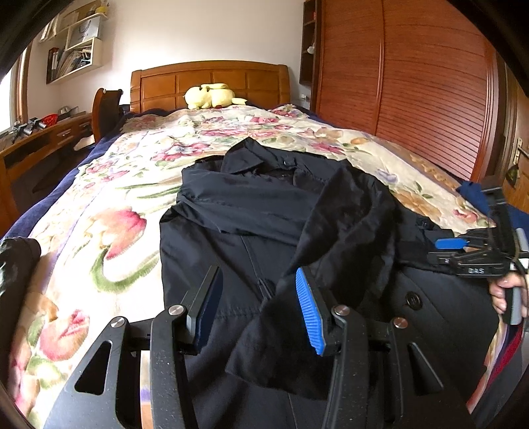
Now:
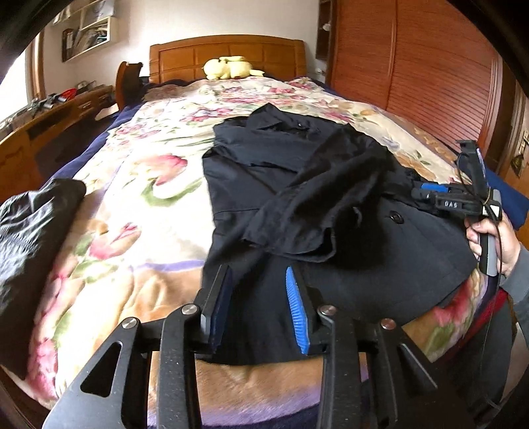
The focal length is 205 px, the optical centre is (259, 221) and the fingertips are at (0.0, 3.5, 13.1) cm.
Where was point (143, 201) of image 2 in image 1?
[92, 281]
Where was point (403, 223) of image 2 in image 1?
[421, 308]
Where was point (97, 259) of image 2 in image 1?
[47, 359]
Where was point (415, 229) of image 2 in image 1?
[434, 311]
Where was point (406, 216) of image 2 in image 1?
[423, 293]
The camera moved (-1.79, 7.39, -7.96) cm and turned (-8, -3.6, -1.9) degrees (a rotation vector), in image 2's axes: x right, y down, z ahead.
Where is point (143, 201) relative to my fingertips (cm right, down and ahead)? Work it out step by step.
Same point in image 1: (92, 281)
Lens distortion: too large to triangulate
Depth by eye: about 28.7 cm
Right of the camera: about -18.4 cm
Down from the camera: about -3.3 cm
Offset = (right, down, depth) - fingertips = (-18.4, -3.3, 28.7) - (0.0, 3.5, 13.1) = (-18.4, -6.8, 15.6) cm
If I closed now, would that point be between the fingertips? no
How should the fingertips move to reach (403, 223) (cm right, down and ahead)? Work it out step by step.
Same point in image 1: (421, 308)
Lens distortion: too large to triangulate
Depth by eye: about 22.5 cm
Right of the camera: about 19.2 cm
Down from the camera: about 0.2 cm
Offset = (right, down, depth) - fingertips = (19.2, 0.2, 22.5) - (0.0, 3.5, 13.1) = (19.2, -3.3, 9.4) cm
If I closed now, would that point be between the fingertips? no
